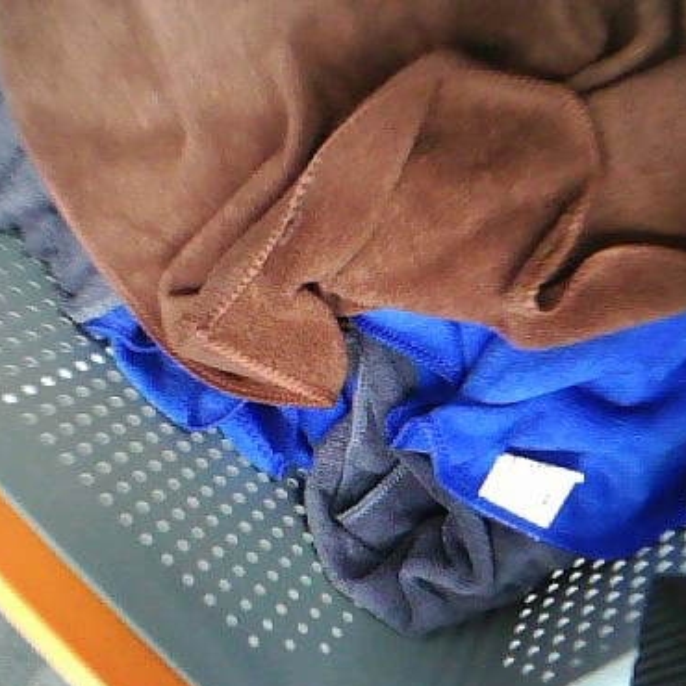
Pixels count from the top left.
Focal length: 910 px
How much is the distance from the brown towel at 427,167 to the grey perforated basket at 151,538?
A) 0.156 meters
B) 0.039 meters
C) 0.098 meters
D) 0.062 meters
A
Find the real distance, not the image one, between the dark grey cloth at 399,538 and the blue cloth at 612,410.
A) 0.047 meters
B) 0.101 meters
B
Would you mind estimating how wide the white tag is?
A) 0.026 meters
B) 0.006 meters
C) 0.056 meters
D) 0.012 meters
A
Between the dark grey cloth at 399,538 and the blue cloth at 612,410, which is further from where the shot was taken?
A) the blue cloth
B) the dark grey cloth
B
